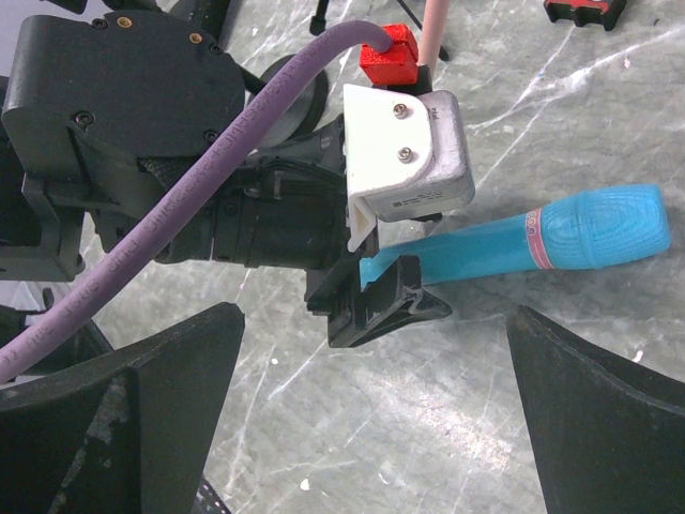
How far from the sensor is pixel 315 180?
237 mm

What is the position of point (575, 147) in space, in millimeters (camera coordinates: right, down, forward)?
(153, -72, 291)

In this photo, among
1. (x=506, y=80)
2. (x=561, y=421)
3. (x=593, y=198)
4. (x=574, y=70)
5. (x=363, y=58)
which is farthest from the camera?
(x=506, y=80)

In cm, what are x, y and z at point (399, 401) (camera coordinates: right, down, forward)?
(4.2, 10.4, 33.4)

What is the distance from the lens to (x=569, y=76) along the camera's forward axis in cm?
30.4

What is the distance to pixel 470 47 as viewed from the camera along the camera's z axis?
1.191 ft

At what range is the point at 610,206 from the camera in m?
0.229

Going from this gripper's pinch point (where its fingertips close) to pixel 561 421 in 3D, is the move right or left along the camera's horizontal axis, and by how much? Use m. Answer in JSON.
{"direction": "right", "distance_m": 0.039}

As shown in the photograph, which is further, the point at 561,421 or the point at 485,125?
the point at 485,125

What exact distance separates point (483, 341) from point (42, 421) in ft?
0.891

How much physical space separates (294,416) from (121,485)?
0.318 m

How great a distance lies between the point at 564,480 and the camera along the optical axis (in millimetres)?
97

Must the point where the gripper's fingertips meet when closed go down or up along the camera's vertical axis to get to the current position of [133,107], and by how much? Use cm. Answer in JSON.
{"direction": "up", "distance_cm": 6.4}

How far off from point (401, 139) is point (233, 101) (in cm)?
6.0

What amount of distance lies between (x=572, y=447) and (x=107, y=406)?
0.294 feet

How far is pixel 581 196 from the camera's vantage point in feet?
0.802

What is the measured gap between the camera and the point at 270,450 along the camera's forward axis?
40.4 cm

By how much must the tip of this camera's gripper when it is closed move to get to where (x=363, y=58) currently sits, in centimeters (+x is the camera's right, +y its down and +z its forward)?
(-0.2, -9.2, 2.3)

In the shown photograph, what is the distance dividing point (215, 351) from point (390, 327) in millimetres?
171

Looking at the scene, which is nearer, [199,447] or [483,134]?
[199,447]

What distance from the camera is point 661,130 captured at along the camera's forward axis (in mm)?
259

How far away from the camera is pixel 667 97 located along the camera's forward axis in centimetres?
26.1

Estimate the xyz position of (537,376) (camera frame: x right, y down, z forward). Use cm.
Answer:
(5.0, 3.0, 11.4)

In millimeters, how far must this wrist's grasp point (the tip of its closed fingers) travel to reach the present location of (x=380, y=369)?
213

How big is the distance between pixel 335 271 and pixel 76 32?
14.0 cm

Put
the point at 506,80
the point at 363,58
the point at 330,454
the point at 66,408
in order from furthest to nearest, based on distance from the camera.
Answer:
the point at 330,454, the point at 506,80, the point at 363,58, the point at 66,408
